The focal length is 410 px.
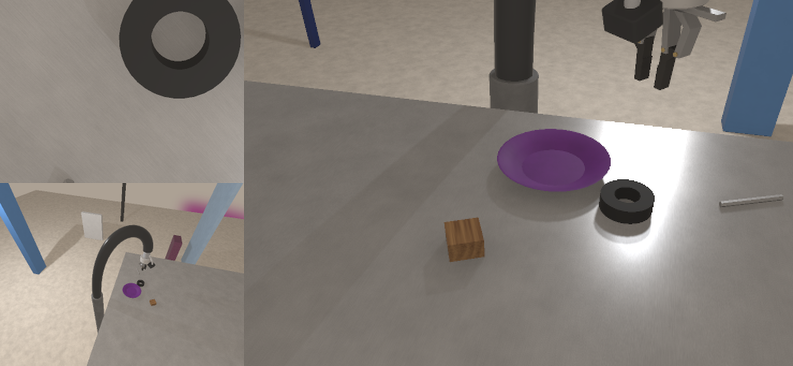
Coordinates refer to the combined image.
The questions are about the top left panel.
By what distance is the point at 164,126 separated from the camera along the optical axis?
255 millimetres

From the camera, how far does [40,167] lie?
27.2 centimetres

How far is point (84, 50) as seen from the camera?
24.4cm

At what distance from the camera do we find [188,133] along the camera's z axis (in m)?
0.256

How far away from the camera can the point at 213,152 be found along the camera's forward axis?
25.8 centimetres

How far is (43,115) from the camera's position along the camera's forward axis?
26.0 centimetres
